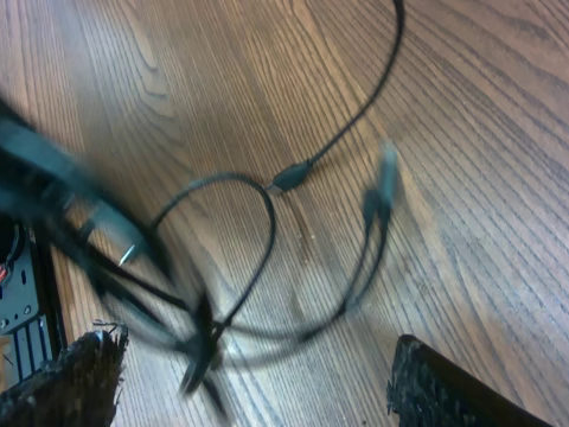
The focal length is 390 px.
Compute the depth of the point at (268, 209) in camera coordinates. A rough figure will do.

roughly 32 centimetres

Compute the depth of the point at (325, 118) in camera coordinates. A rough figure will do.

roughly 31 centimetres

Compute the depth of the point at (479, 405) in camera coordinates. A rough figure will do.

roughly 6 centimetres

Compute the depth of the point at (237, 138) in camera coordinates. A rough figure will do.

roughly 35 centimetres

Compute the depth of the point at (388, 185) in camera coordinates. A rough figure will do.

roughly 29 centimetres

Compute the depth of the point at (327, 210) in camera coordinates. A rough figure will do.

roughly 30 centimetres

